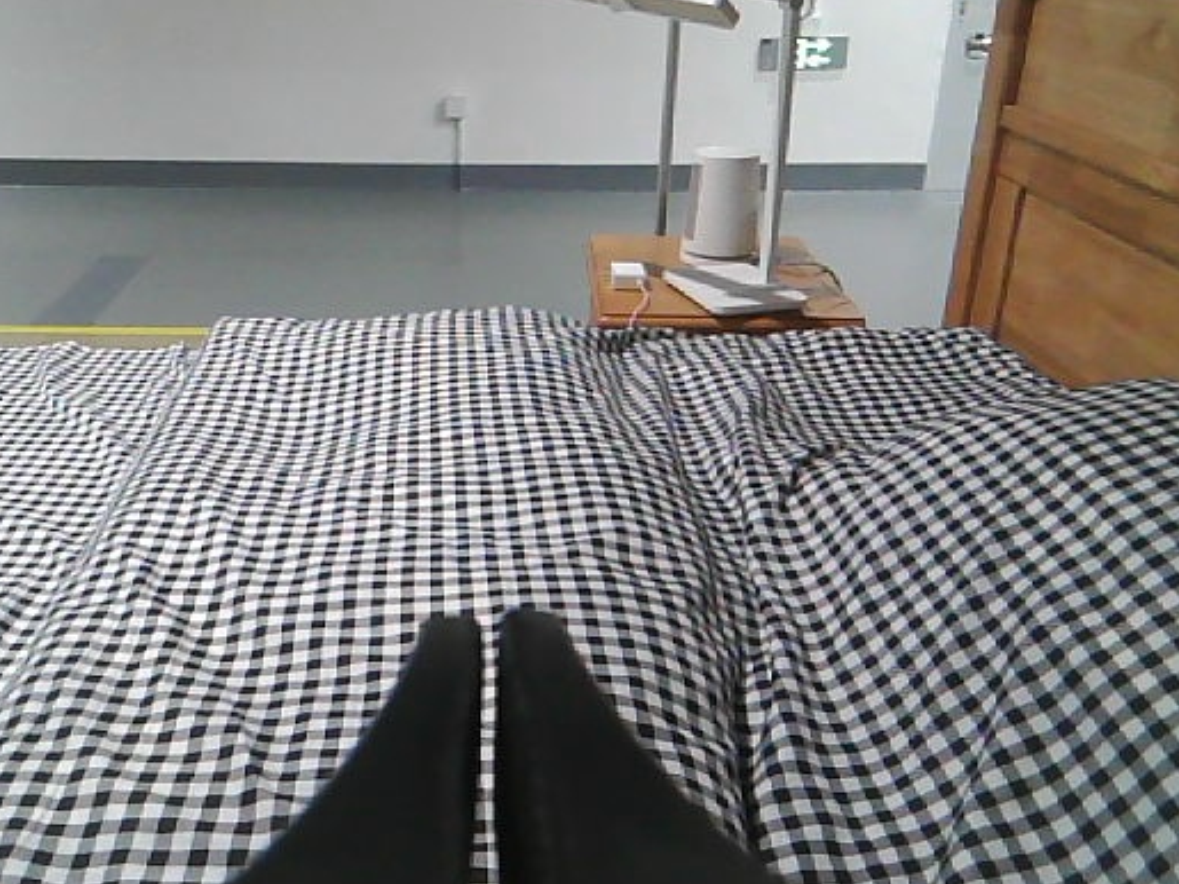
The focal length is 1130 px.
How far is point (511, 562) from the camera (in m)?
0.869
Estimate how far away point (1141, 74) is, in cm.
108.7
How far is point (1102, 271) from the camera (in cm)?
119.9
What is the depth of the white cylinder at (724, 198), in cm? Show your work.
Actual span ≈ 18.3 cm
Endpoints: (720, 259), (728, 150)
Span in pixels = √((728 - 720)² + (259 - 150)²) = 109 px
Distance = focal length · actual span / span in pixels = 1130 · 18.3 / 109 = 189.7 cm
